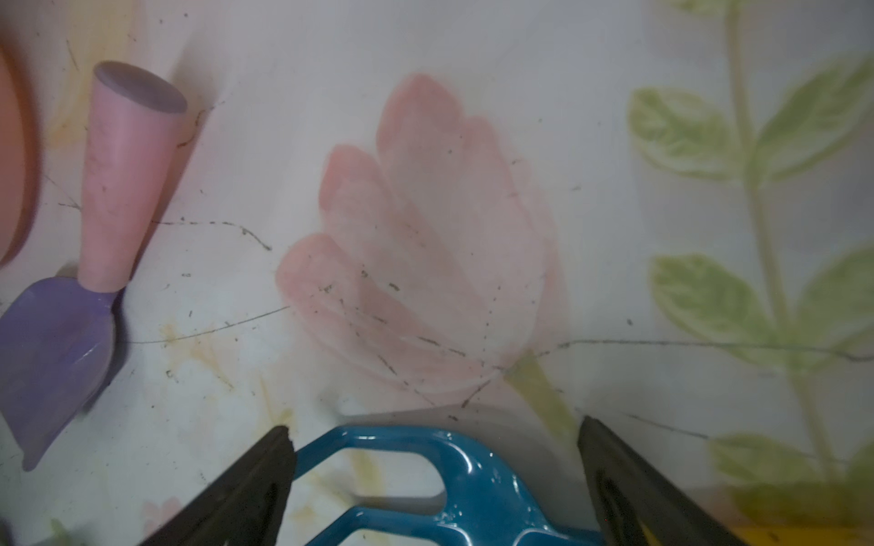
In a list sorted by decreasing x-coordinate, would an object exactly at the image centre come before or after the pink handle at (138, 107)? Answer: before
Suppose a fan blew on the pink handle from the side that faces the centre of the picture. Which way would it get pushed, left or right? Answer: left
